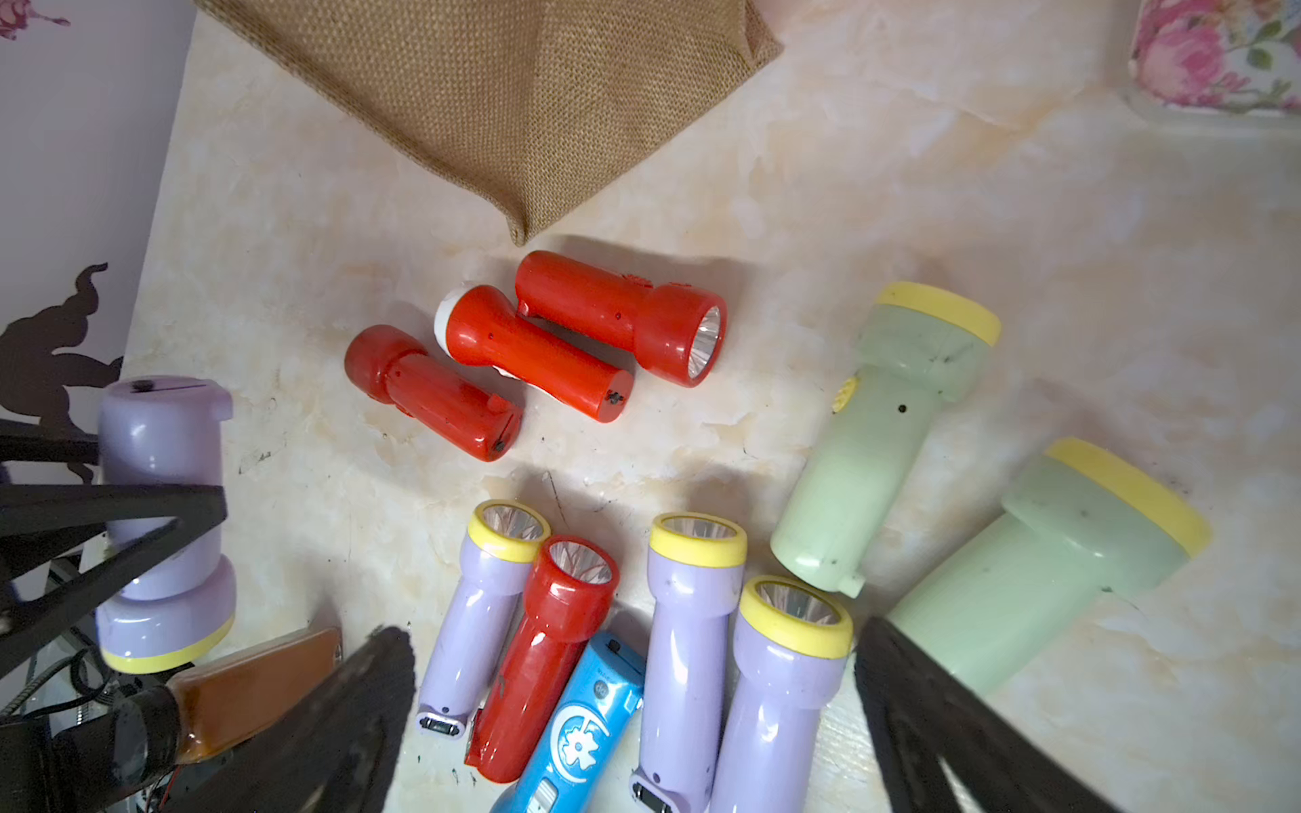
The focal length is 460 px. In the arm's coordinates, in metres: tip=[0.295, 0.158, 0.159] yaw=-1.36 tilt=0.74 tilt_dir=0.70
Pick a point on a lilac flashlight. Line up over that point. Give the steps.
Lilac flashlight: pixel (698, 543)
Spot straight below the gripper: (742, 557)
Offset right in the picture ≈ -0.017 m
Offset up in the picture ≈ 0.006 m
Picture right, in the arm's axes = (cos(yaw), sin(yaw)) = (cos(-1.36), sin(-1.36)) = (0.209, -0.978)
Picture up, in the arm's axes = (-sin(yaw), cos(yaw)) = (0.978, 0.209)
Move = offset right × picture right + offset up × picture up = -0.017 × (0.209, -0.978) + 0.006 × (0.978, 0.209) = (0.002, 0.018) m
Target = tip + move = (0.295, 0.158) + (0.002, 0.018) = (0.297, 0.176) m
Distance to move = √(0.002² + 0.018²) = 0.018 m
Lined up already (within 0.02 m)? 0.018 < 0.02, so yes
